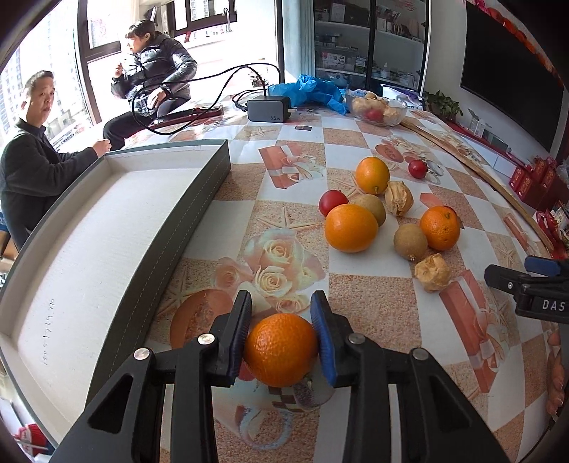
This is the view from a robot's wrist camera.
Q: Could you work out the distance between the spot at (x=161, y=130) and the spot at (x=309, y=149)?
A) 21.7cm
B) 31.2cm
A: B
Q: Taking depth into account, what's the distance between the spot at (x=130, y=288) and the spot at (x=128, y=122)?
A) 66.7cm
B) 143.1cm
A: B
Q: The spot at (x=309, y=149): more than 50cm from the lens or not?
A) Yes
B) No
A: B
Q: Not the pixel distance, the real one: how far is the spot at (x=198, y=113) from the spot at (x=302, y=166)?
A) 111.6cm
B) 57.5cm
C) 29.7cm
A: C
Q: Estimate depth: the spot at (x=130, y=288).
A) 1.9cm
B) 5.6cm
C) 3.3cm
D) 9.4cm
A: D
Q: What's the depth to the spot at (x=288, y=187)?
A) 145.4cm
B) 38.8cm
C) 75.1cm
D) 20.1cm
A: D
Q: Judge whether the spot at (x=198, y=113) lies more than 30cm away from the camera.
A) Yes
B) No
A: A
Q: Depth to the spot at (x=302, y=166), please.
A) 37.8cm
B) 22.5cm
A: B
